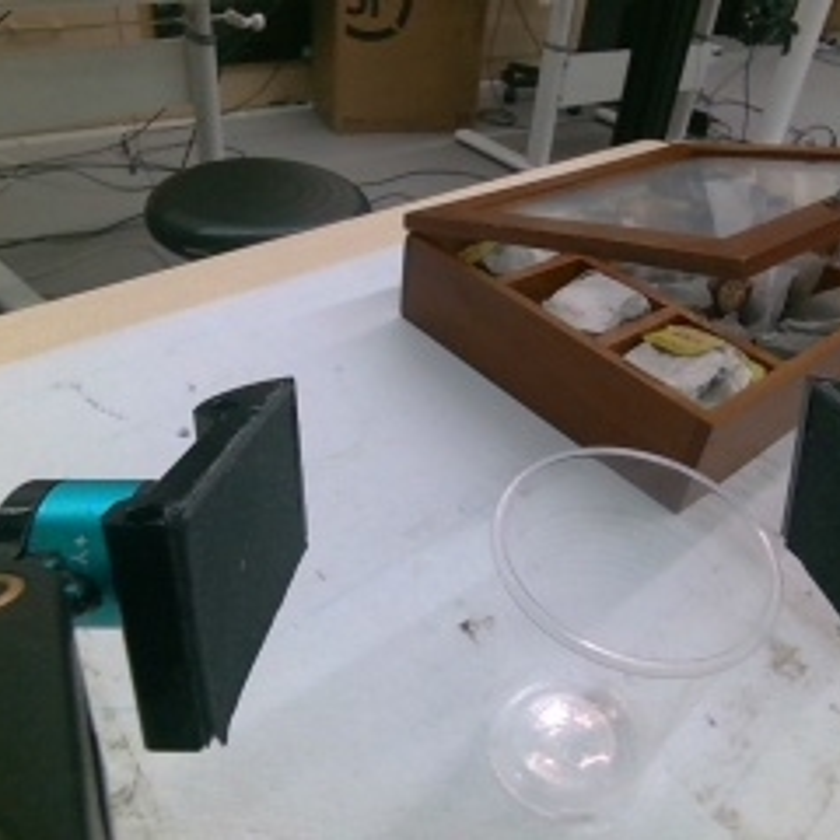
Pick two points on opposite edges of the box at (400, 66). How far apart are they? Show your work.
True span ≈ 56.5 cm
Edges: (313, 66), (477, 66)
Apparent span = 477 - 313 = 164 px
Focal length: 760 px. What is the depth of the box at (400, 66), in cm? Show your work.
Distance from the camera = focal length × true span / apparent span = 760 × 56.5 / 164 = 261.8 cm
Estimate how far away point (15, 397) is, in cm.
33.8
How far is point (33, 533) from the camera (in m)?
0.08
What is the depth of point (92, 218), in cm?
187.7
